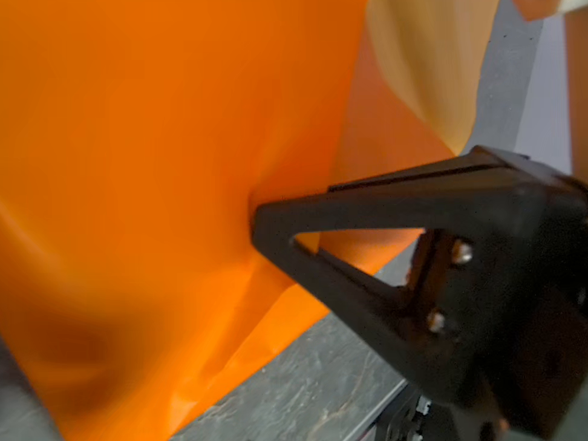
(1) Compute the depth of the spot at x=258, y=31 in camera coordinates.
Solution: Roughly 10.4 centimetres.
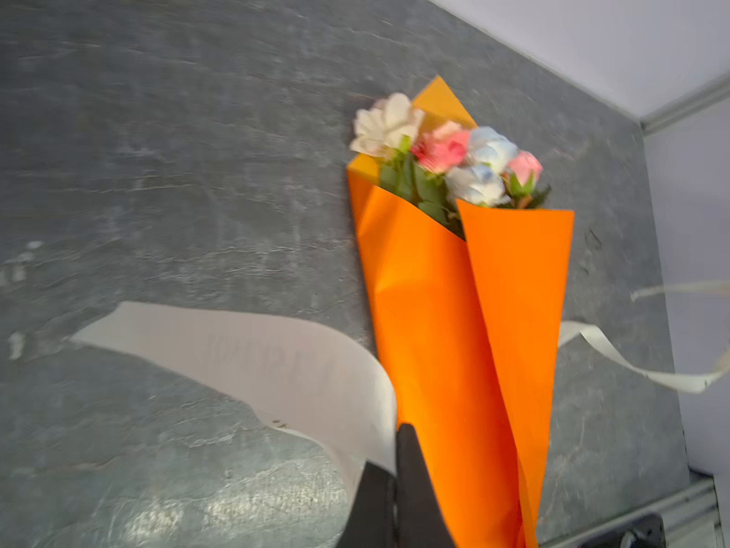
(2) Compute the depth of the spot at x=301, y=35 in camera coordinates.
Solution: Roughly 36.0 centimetres.
